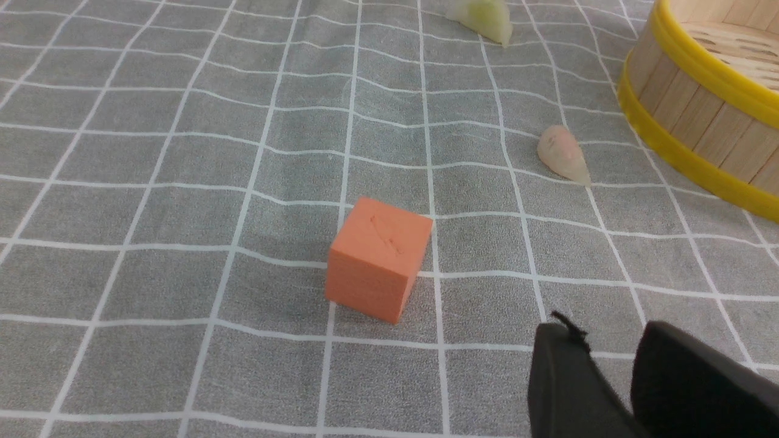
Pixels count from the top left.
Operator: If I'm looking through this camera, how far away is the pinkish dumpling?
A: 0.610 m B: 0.334 m
Robot: B
Operator: If I'm looking through this camera, how far away is the grey tablecloth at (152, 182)?
A: 0.414 m B: 0.273 m
Robot: B
Operator: If I'm looking through this camera, how far away is the steamer?
A: 0.683 m B: 0.326 m
Robot: B
Operator: If I'm looking through this camera, how far away is the orange cube?
A: 0.436 m B: 0.210 m
Robot: B
Operator: From this photo, how wide is the orange cube?
A: 0.035 m B: 0.017 m
Robot: A
